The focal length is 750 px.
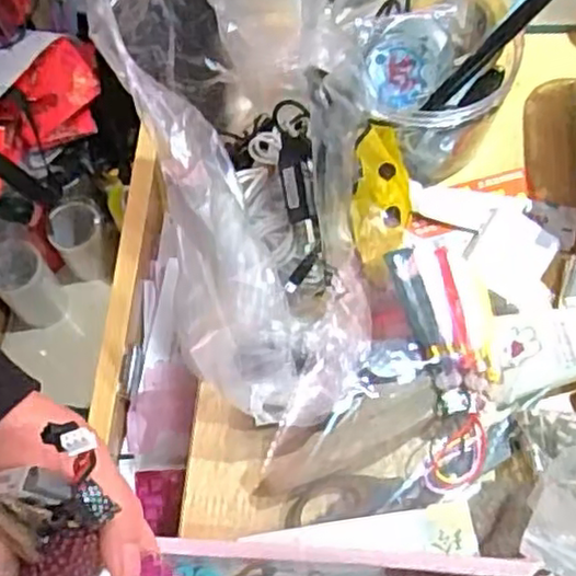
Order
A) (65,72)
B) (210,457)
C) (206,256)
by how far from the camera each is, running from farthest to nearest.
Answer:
1. (65,72)
2. (210,457)
3. (206,256)

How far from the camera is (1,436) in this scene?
28.4 cm

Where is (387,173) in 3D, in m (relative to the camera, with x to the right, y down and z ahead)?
(0.057, -0.066, 0.436)

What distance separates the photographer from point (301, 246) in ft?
1.469

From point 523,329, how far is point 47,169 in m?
0.895

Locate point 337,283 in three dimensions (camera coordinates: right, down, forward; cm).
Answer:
(2.7, -0.3, 41.3)

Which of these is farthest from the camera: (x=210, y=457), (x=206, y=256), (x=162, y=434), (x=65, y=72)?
(x=65, y=72)

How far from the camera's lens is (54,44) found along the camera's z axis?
1.115 metres

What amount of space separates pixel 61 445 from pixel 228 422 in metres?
0.211

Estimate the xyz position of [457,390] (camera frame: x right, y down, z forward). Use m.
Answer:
(0.092, 0.056, 0.412)

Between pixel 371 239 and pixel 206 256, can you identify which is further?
pixel 371 239

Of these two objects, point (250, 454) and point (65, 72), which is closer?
point (250, 454)

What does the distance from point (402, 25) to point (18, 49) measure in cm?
83.5

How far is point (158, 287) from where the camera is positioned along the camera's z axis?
54.6 cm

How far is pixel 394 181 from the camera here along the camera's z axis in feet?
1.454

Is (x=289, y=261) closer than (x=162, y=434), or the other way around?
(x=289, y=261)

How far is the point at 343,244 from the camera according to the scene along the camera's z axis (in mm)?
431

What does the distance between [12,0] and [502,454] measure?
0.930 metres

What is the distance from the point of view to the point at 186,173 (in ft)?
1.185

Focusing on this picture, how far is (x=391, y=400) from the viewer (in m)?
0.410

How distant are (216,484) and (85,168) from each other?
2.773 feet

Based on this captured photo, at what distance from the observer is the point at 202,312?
0.392m

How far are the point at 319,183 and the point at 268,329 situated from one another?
0.082 m
